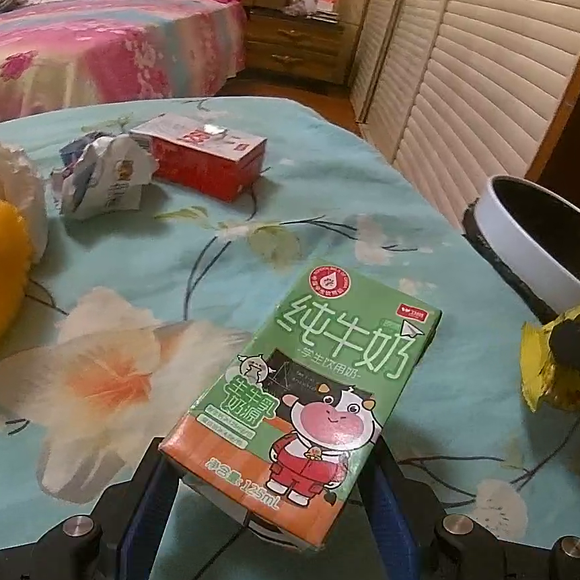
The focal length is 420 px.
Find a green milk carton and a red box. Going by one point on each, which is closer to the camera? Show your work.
Green milk carton: pixel (317, 390), depth ≈ 10.6 cm
Red box: pixel (205, 157), depth ≈ 23.8 cm
Compare the depths: 10.6 < 23.8
Closer: green milk carton
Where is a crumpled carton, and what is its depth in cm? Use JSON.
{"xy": [104, 181], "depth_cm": 20.3}
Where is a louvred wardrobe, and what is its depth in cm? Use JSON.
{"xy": [498, 67], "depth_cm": 54.6}
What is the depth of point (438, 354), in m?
0.195
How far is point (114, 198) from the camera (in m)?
0.216
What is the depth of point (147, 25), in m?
0.700
